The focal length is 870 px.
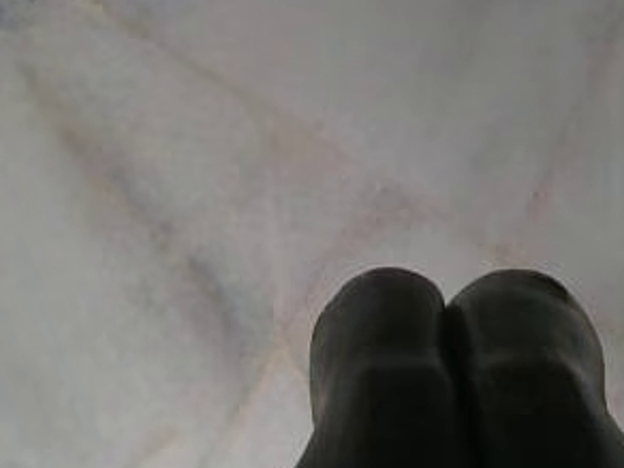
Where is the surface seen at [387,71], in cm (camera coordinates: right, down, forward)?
(5.5, -11.7, 63.2)

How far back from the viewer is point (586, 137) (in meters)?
0.606

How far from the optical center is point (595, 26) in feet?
1.980

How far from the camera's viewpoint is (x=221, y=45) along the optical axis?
655 millimetres

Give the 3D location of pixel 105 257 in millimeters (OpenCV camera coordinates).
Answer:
(-156, 19, 678)

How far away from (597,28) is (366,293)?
562 millimetres

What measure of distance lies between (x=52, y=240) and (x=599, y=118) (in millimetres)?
418

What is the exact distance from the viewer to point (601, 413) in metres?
0.075

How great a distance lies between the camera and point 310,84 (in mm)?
642

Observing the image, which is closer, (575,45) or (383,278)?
(383,278)

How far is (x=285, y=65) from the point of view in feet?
2.119

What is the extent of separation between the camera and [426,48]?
2.054 ft

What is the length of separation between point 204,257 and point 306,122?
0.127 meters

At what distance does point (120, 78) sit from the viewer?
2.204 feet

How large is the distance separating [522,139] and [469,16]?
3.78 inches

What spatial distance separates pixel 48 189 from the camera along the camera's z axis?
0.685 metres

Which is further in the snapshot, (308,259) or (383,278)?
(308,259)

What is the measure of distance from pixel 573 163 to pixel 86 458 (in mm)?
432

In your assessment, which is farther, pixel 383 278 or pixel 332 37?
pixel 332 37

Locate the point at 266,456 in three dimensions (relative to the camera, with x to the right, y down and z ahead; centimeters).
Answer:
(-3.4, 16.9, 65.9)

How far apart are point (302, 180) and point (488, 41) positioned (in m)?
0.167
